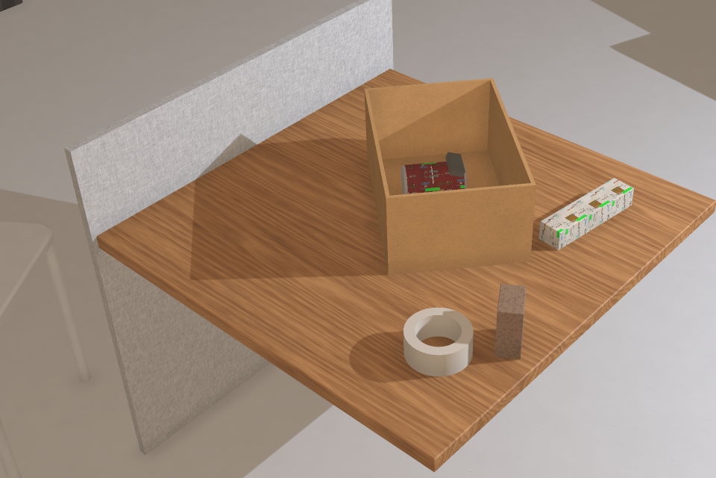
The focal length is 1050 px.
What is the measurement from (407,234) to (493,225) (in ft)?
0.50

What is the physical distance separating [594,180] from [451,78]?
1685 millimetres

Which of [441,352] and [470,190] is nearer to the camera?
[441,352]

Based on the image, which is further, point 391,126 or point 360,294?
point 391,126

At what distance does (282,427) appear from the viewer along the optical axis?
2451 millimetres

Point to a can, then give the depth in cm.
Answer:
(430, 178), 203.5 cm

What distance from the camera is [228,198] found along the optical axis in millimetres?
2108

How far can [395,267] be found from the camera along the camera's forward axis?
6.192 ft

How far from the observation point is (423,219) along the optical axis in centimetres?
182.8

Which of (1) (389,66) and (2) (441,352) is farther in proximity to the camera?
(1) (389,66)

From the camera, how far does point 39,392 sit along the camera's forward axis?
2.58 m

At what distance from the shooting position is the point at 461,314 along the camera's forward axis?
5.685ft

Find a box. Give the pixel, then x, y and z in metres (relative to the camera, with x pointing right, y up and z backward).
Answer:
(585, 213), at (0.423, 0.046, -1.948)

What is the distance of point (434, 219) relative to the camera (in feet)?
6.00

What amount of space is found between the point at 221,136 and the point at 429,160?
434 mm

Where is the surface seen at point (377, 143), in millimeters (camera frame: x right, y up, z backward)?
(35, 177, -1933)

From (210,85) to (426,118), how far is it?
0.44 metres

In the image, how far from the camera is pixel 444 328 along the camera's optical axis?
175.0cm

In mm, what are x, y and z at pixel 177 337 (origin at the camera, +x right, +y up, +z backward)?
(-400, -219, -2321)
